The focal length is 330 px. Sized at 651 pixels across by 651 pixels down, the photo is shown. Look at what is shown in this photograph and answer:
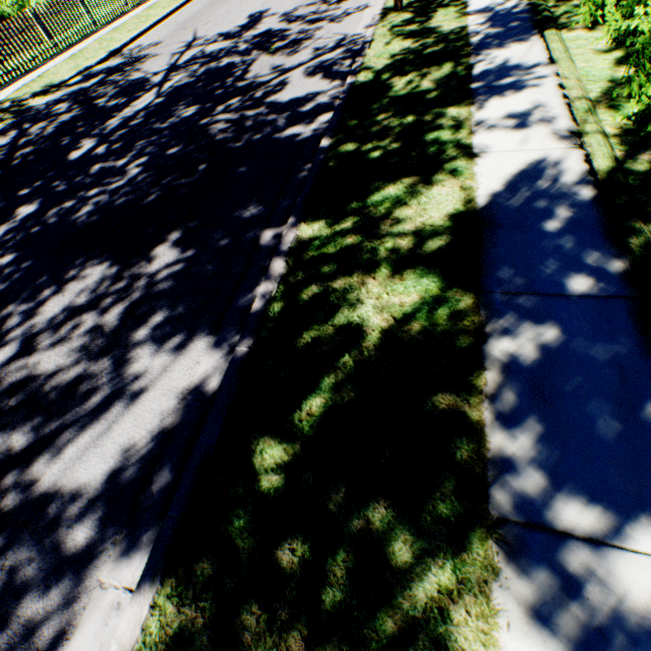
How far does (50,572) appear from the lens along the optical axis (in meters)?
2.32

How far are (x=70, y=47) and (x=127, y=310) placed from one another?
1559 cm

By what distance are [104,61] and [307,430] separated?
14184 mm

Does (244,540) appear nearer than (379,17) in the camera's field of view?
Yes

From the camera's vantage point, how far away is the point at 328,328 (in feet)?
9.64

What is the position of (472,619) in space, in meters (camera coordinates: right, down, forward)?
(0.78, 1.55, 1.72)

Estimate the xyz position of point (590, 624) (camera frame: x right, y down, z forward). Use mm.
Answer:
(1333, 1502, 1638)

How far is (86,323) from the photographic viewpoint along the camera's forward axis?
369cm

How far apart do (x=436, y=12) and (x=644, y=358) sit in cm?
866

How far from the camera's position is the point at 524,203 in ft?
11.1

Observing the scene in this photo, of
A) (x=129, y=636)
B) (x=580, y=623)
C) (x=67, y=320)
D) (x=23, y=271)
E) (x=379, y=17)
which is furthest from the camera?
(x=379, y=17)

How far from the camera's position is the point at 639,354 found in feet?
7.65

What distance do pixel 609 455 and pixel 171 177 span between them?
627 centimetres

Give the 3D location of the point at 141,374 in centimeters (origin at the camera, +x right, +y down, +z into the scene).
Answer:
(-178, 48, 316)

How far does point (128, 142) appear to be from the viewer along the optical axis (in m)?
6.41

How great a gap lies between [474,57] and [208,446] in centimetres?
721

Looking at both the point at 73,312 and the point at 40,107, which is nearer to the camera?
the point at 73,312

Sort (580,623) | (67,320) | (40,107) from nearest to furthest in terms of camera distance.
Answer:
(580,623) < (67,320) < (40,107)

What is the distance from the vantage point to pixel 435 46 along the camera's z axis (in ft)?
20.1

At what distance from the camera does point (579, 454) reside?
205 cm

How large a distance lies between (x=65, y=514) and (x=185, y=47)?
12.4 meters

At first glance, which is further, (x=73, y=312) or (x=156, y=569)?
(x=73, y=312)

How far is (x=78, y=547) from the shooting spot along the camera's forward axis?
238 centimetres
